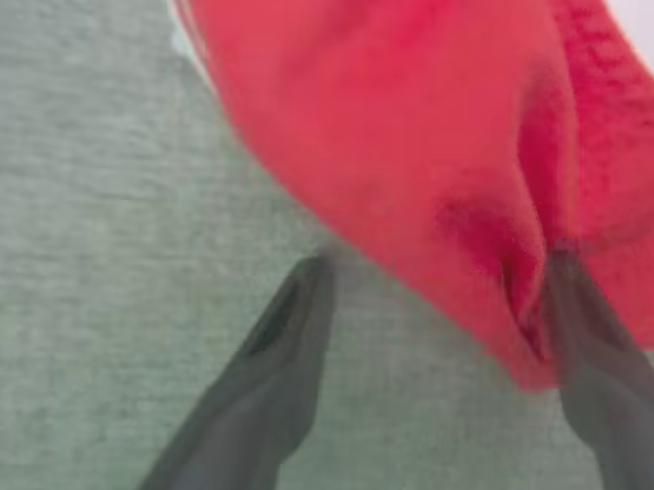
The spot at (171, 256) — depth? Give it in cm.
11.1 centimeters.

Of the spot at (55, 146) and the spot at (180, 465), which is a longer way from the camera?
The spot at (55, 146).

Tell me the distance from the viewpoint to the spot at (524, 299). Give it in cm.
9.7 centimeters.

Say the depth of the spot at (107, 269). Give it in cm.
11.0 centimeters.

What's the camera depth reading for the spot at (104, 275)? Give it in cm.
11.0 centimeters.

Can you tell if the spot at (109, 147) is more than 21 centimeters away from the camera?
No.

